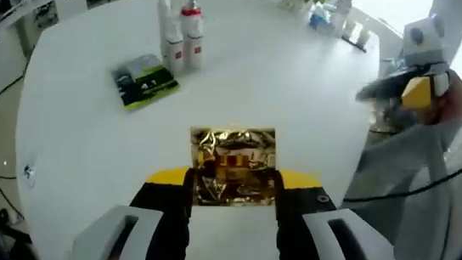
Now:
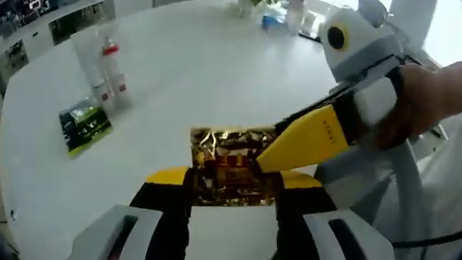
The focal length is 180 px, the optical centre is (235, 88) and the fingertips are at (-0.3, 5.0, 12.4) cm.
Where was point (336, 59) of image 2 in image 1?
[414, 51]
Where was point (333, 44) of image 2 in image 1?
[414, 40]
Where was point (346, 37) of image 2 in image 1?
[424, 38]
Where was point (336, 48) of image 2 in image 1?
[416, 43]
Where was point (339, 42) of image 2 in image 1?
[419, 39]
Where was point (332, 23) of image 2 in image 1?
[415, 25]
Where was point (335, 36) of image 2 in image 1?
[416, 34]
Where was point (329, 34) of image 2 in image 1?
[412, 32]
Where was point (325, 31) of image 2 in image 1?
[408, 29]
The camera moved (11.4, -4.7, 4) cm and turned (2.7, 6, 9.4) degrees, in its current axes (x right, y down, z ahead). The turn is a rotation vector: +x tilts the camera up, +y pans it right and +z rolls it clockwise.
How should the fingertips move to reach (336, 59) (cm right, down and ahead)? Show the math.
In image 1: (414, 51)
Lens distortion: too large to triangulate
Depth by eye ~ 15.4 cm
Right of the camera ~ 9.9 cm
Down from the camera ~ -2.8 cm
From the fingertips = (right, down, depth) - fingertips = (9.9, -2.8, 15.4) - (-0.3, 5.0, 12.4) = (10.2, -7.8, 3.0) cm
Between the fingers? no
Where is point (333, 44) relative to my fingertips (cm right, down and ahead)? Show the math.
In image 1: (414, 40)
Lens distortion: too large to triangulate
Depth by eye ~ 15.3 cm
Right of the camera ~ 9.6 cm
Down from the camera ~ -4.3 cm
From the fingertips = (right, down, depth) - fingertips = (9.6, -4.3, 15.3) - (-0.3, 5.0, 12.4) = (9.9, -9.3, 2.9) cm
Between the fingers? no
